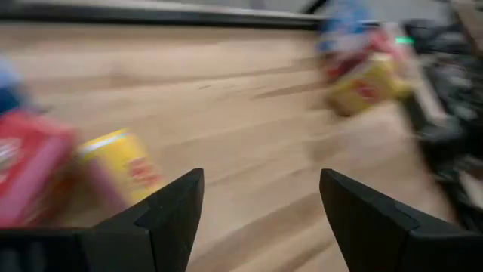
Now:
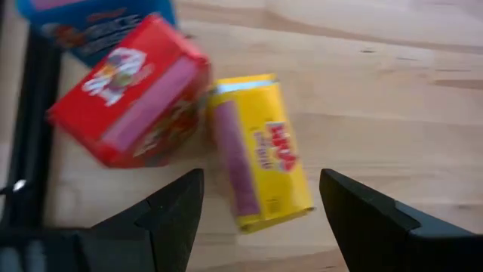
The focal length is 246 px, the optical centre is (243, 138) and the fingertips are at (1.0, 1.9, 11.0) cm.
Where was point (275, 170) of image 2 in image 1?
[140, 190]
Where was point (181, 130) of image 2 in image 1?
[64, 190]
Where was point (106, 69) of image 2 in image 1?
out of view
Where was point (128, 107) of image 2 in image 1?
[14, 183]
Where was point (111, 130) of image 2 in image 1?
[3, 204]
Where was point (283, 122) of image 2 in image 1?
[140, 158]
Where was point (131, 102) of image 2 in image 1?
[17, 178]
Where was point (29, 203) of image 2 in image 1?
out of view
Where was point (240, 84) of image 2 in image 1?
[102, 141]
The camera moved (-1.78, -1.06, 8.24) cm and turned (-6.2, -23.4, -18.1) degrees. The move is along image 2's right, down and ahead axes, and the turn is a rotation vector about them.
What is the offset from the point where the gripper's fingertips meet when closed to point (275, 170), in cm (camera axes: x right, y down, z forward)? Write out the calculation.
Same point in image 1: (140, 190)
Lens distortion: small
Corrected for the turn = (140, 190) rotated by (6.2, 23.4, 18.1) degrees = (239, 143)
Parallax in x = 239 - 275 = -36 px
Pixels from centre = 239 - 243 = -4 px
Depth = (focal length * move right - pixels from centre * move ahead) / parallax = (246 * (-1.78) - (-4) * 8.24) / (-36) = (-437.88 - (-32.96)) / (-36) = -404.92 / (-36) = 11.2 cm
Right of the camera = (x - centre x) * depth / focal length = (275 - 243) * 11.2 / 246 = 1.5 cm
Down from the camera = (y - centre y) * depth / focal length = (170 - 138) * 11.2 / 246 = 1.5 cm
Offset = (right, down, depth) - fingertips = (1.5, 1.5, 11.2) - (1.0, 1.9, 11.0) = (0.5, -0.4, 0.2) cm
If I closed now, would that point be between the fingertips? yes
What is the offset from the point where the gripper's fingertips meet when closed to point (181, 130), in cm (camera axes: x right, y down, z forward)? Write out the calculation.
Same point in image 1: (64, 190)
Lens distortion: small
Corrected for the turn = (64, 190) rotated by (6.2, 23.4, 18.1) degrees = (185, 123)
Parallax in y = 123 - 130 = -7 px, too small to triangulate
Depth by eye: about 18.7 cm
Right of the camera = (x - centre x) * depth / focal length = (181 - 243) * 18.7 / 246 = -4.7 cm
Down from the camera = (y - centre y) * depth / focal length = (130 - 138) * 18.7 / 246 = -0.6 cm
Offset = (right, down, depth) - fingertips = (-4.7, -0.6, 18.7) - (1.0, 1.9, 11.0) = (-5.7, -2.5, 7.7) cm
If I closed now, would that point be between the fingertips? no
